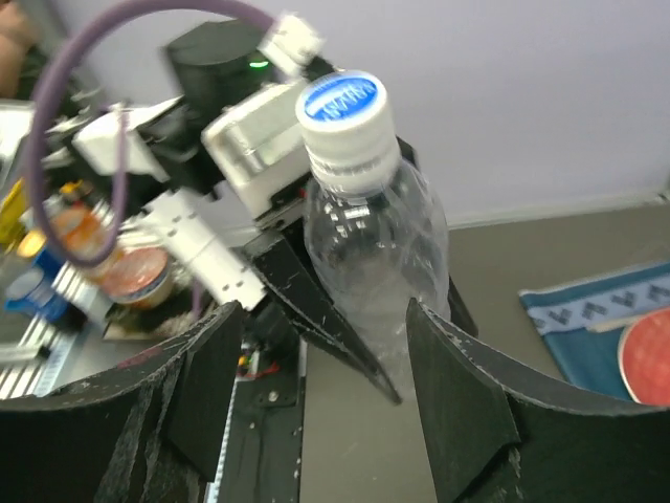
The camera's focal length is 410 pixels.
**Under 0.099 metres from my fingertips to the blue label at (342, 96)? Yes or no?**
yes

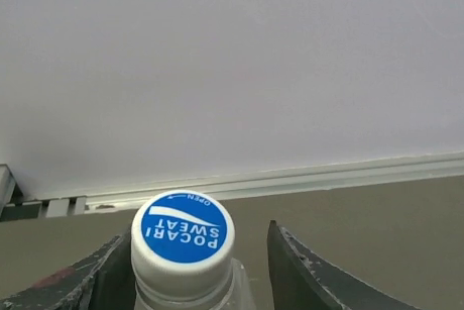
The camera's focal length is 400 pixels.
**Under 0.01 metres from my fingertips to the white cap? Yes or no?**
no

